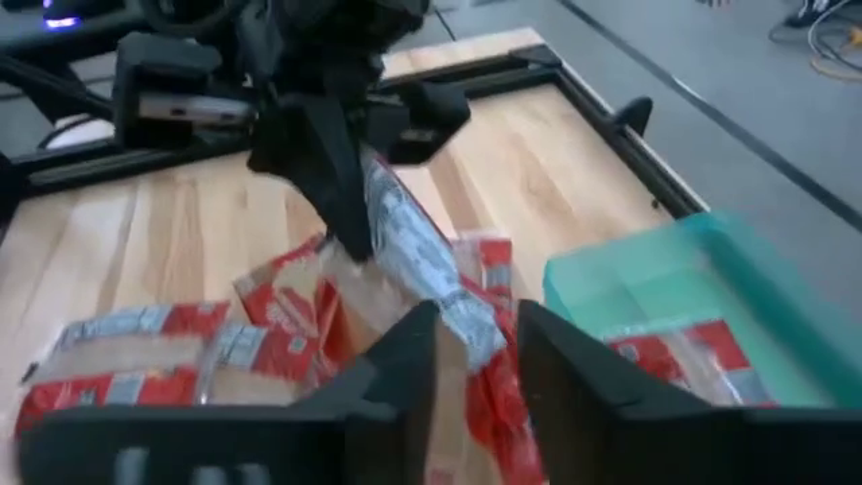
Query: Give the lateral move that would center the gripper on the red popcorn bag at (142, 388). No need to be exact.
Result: Left by 250 mm
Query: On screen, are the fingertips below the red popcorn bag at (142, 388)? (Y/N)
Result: N
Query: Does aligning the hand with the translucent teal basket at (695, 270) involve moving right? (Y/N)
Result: Y
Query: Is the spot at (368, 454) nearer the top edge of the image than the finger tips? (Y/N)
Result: N
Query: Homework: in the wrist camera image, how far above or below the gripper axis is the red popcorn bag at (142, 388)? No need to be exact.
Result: Down by 177 mm
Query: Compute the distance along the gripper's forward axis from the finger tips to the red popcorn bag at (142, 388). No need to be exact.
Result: ~193 mm
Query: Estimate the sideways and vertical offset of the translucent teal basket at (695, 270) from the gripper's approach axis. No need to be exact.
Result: Right by 238 mm, down by 114 mm
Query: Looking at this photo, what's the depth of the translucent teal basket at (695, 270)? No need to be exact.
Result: ~419 mm
